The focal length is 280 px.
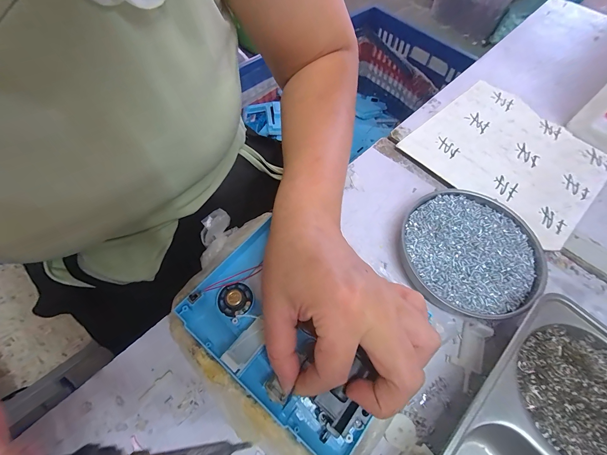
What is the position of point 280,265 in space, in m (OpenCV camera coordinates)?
(-0.014, 0.024, 0.178)

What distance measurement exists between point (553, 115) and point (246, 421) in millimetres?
544

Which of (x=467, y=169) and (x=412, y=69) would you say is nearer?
(x=467, y=169)

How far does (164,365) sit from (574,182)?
498 millimetres

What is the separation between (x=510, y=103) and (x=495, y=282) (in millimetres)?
305

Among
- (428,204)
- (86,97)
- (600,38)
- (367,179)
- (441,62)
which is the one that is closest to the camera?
(86,97)

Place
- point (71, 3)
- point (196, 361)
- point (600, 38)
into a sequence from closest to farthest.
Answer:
point (71, 3), point (196, 361), point (600, 38)

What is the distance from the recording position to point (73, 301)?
0.385m

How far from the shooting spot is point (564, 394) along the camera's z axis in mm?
220

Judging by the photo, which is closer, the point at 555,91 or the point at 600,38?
the point at 555,91

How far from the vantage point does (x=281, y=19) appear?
249 millimetres

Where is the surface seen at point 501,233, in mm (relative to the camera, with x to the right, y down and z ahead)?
(208, 6, 298)

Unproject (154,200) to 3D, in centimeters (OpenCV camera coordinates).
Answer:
(-12.9, -2.4, 24.6)

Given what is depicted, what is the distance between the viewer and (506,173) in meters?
0.353

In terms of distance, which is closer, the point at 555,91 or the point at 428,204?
the point at 428,204

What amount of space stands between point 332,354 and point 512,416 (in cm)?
15.2

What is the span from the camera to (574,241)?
312 millimetres

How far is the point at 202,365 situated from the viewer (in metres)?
0.207

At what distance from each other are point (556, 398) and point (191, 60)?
0.367 metres

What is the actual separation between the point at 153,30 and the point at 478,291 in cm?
32.3

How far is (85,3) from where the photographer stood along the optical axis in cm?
14.6

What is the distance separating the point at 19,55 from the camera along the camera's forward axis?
0.472ft

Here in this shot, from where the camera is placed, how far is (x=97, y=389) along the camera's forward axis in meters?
0.232
